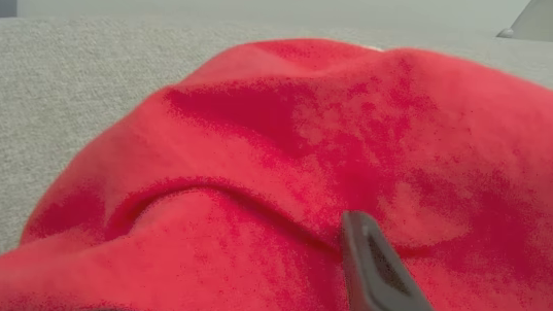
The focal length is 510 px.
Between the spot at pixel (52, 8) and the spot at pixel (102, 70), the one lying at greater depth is the spot at pixel (52, 8).
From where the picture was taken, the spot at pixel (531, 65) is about 51 centimetres away.
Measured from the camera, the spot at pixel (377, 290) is 8 centimetres away.
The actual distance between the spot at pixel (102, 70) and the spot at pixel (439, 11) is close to 79 centimetres.
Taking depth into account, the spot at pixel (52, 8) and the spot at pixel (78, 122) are 40 centimetres apart.
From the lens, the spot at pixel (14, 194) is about 18 centimetres away.
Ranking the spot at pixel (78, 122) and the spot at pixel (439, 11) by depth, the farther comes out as the spot at pixel (439, 11).
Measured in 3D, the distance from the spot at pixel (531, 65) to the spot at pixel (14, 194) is 48 centimetres.
